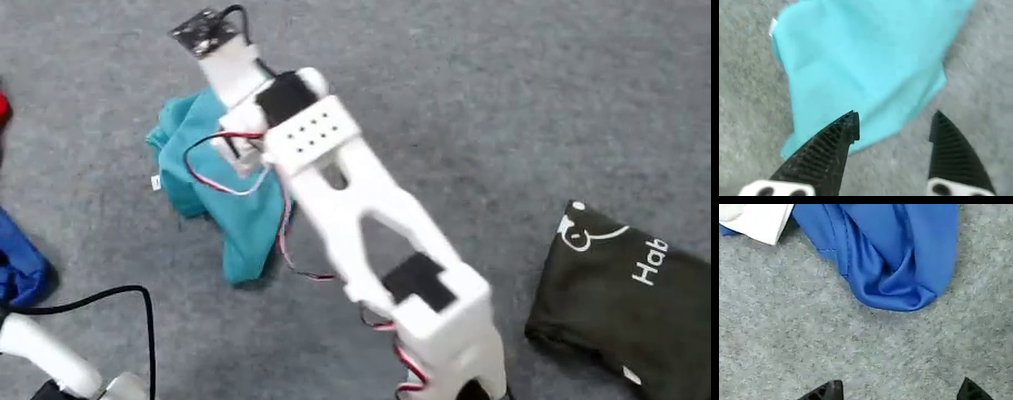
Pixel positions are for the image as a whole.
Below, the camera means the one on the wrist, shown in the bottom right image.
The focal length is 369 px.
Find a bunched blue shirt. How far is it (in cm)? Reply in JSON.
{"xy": [892, 231], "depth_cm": 20.4}
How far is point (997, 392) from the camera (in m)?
0.241
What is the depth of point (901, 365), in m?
0.237
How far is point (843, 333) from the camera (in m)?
0.231
